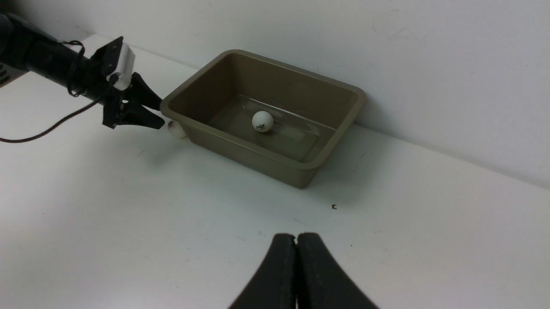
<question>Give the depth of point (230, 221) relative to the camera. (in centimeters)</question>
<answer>Close to 61.1 centimeters.</answer>
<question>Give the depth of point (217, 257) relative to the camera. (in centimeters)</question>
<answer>Close to 56.8 centimeters.</answer>
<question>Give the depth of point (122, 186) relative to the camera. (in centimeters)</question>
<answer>Close to 65.7 centimeters.</answer>
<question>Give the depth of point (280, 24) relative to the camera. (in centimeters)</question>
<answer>Close to 70.1 centimeters.</answer>
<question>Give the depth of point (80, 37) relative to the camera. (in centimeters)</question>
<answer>Close to 104.8 centimeters.</answer>
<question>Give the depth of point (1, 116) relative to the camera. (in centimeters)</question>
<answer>Close to 77.1 centimeters.</answer>
